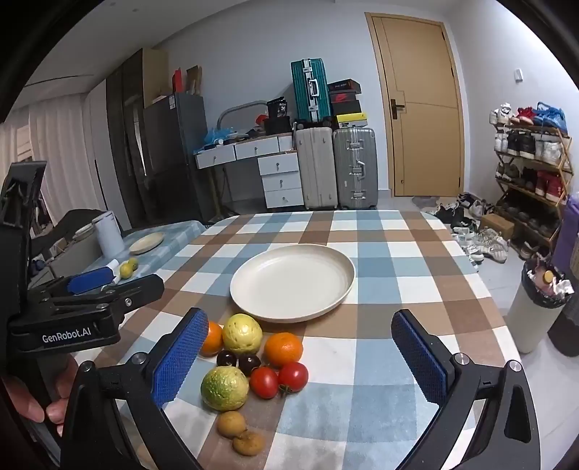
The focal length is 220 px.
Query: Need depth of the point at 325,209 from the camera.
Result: About 6.4 feet
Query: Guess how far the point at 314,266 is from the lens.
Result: About 1.3 feet
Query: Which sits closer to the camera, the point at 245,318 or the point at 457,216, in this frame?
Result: The point at 245,318
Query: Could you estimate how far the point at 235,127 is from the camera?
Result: About 6.8 feet
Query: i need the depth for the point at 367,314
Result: About 0.9 feet
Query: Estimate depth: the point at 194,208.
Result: About 6.8 feet
